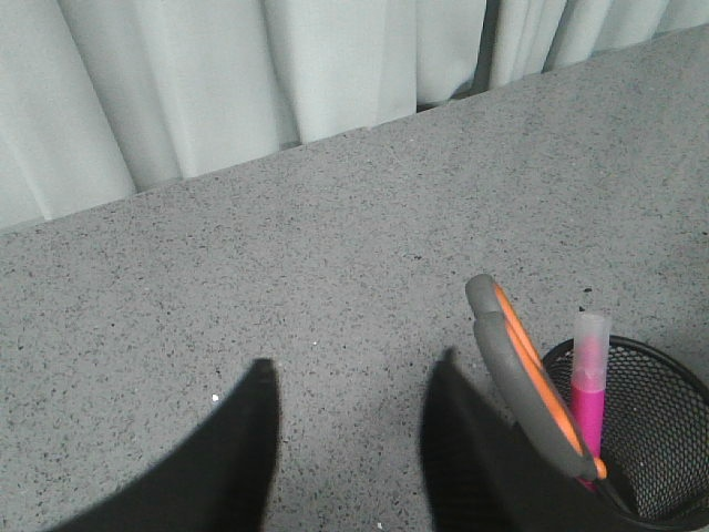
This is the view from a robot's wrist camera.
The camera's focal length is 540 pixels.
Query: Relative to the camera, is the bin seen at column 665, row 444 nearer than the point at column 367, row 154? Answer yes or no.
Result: yes
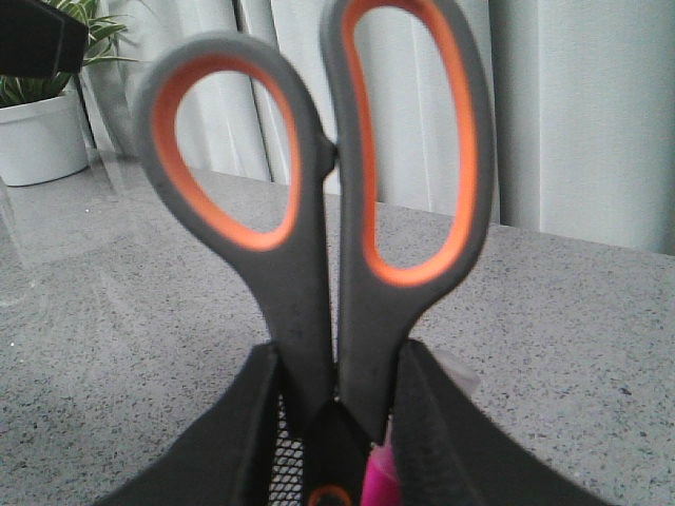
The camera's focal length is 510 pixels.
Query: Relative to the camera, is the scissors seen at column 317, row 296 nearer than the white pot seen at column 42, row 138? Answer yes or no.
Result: yes
